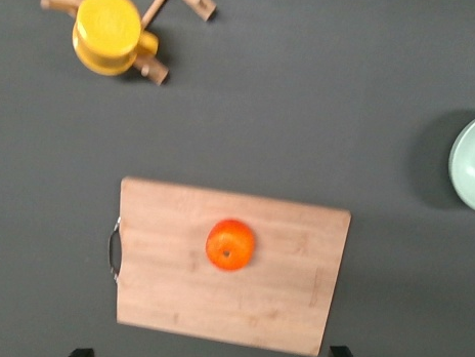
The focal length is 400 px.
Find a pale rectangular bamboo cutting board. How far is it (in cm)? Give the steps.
Location: (270, 305)
Opposite edges: (121, 250), (335, 284)
Apparent span = √((335 − 121)² + (284 − 250)²) = 217 px
Real span ≈ 32.6 cm
Distance from the camera = focal length × real span / apparent span = 400 × 32.6 / 217 = 60.1 cm
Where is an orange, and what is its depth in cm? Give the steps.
Location: (231, 241)
Opposite edges: (219, 267), (241, 222)
Apparent span = √((241 − 219)² + (267 − 222)²) = 50 px
Real span ≈ 6.7 cm
Distance from the camera = focal length × real span / apparent span = 400 × 6.7 / 50 = 53.6 cm
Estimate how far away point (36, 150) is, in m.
0.585
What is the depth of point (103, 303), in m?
0.652
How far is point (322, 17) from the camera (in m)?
0.496
